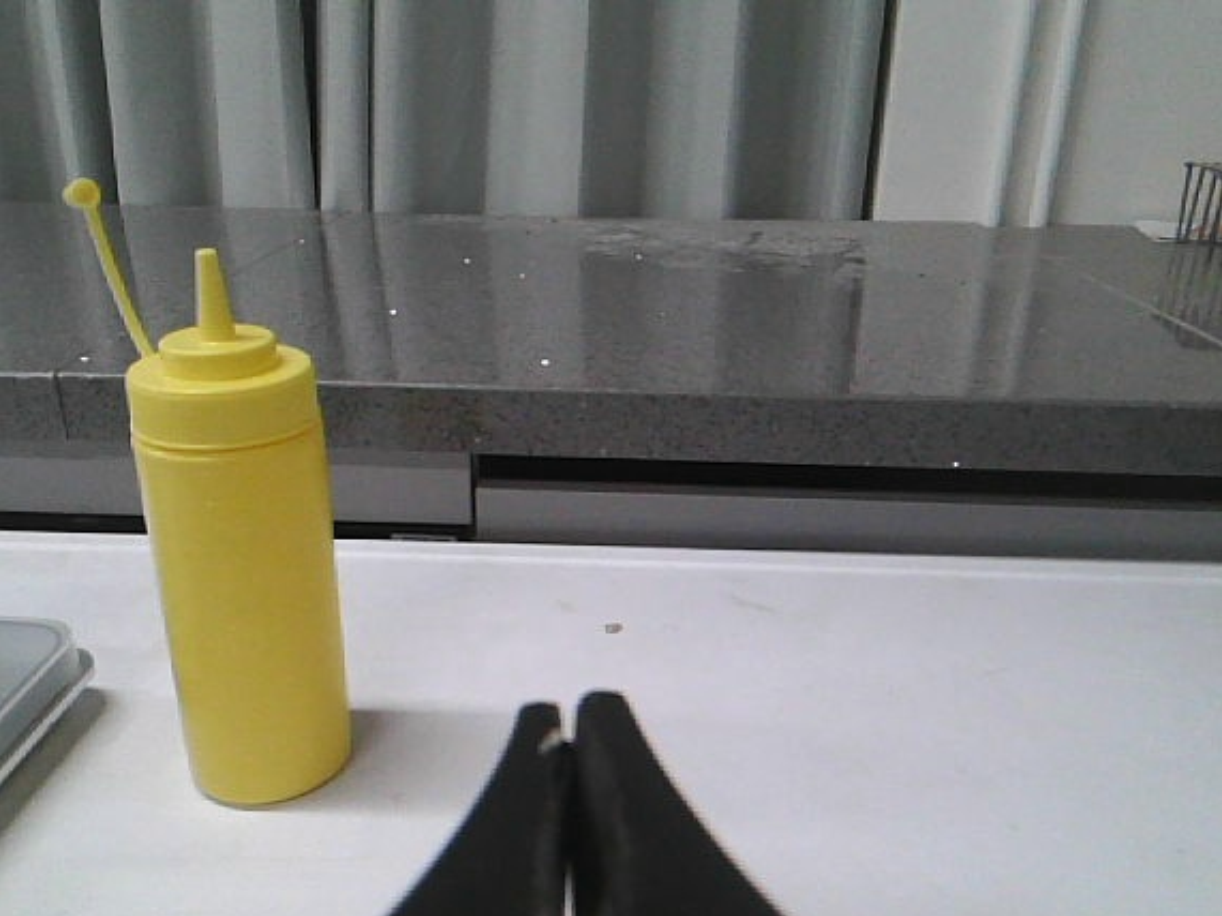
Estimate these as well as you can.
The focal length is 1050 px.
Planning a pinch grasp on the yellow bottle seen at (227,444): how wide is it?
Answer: around 6.0 cm
